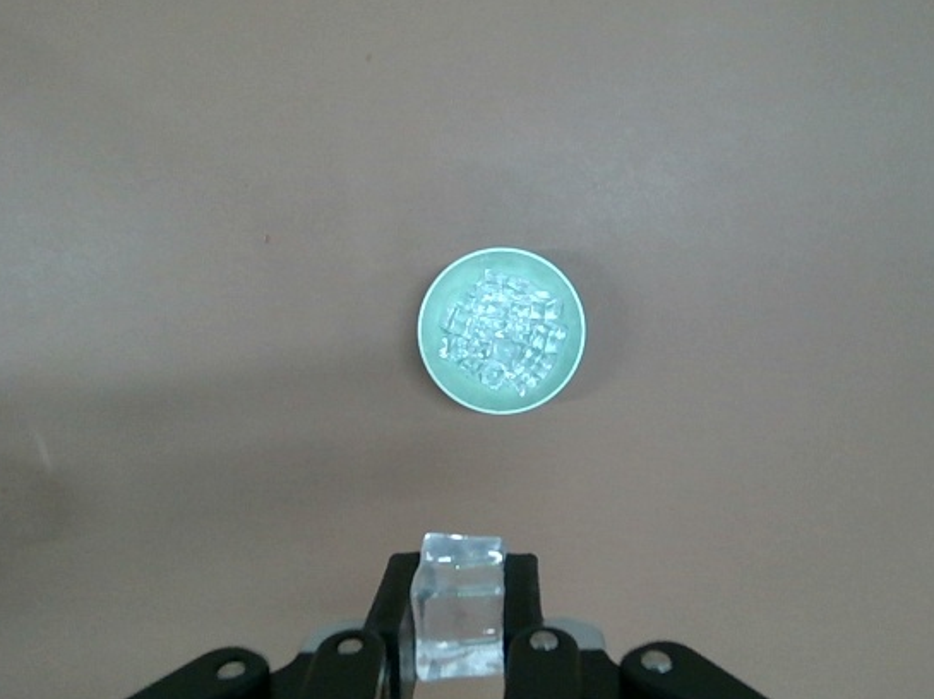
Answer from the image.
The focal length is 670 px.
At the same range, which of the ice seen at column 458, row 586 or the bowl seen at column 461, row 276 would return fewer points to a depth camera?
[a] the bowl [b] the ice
[b]
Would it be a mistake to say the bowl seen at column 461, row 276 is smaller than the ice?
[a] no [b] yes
[b]
